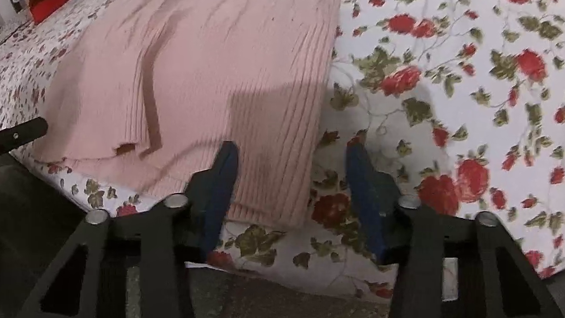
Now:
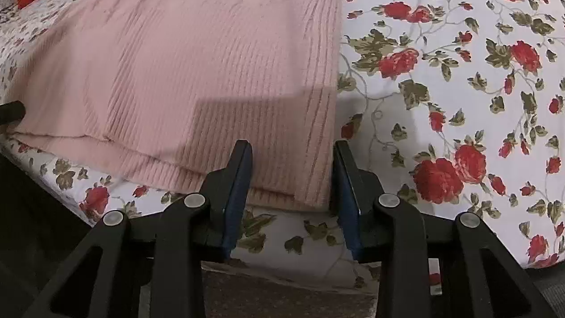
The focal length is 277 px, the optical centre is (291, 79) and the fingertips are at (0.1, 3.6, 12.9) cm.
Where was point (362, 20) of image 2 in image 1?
[366, 37]
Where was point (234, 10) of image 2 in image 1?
[241, 25]
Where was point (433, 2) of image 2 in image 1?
[438, 13]
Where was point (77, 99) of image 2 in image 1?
[97, 118]
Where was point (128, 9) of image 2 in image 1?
[141, 27]
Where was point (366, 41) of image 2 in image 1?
[369, 61]
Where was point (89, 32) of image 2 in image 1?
[105, 52]
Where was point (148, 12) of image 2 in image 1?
[159, 28]
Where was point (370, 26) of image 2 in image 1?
[374, 43]
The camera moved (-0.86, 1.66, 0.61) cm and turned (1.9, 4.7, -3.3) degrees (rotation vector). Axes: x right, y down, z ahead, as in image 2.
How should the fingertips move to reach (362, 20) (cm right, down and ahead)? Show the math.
Same point in image 1: (366, 37)
Lens distortion: small
Corrected for the turn = (366, 37) rotated by (-1.9, -4.7, 3.3) degrees = (344, 51)
Shift in y = 51 - 20 = 31 px
Pixels from centre = 51 - 79 = -28 px
Depth = (focal length · move down - pixels from centre · move ahead) / shift = (277 · 1.66 - (-28) · 0.61) / 31 = (459.82 - (-17.08)) / 31 = 476.9 / 31 = 15.4 cm
Right of the camera ≈ 4.1 cm
Down from the camera ≈ -3.4 cm
Offset = (right, down, depth) - fingertips = (4.1, -3.4, 15.4) - (0.1, 3.6, 12.9) = (4.0, -7.0, 2.5) cm
Would closing now pinch that exact spot? no
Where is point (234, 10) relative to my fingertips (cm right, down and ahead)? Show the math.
Same point in image 1: (241, 25)
Lens distortion: too large to triangulate
Depth ≈ 16.6 cm
Right of the camera ≈ -3.6 cm
Down from the camera ≈ -4.3 cm
Offset = (right, down, depth) - fingertips = (-3.6, -4.3, 16.6) - (0.1, 3.6, 12.9) = (-3.7, -7.9, 3.7) cm
Would closing now pinch that exact spot? no
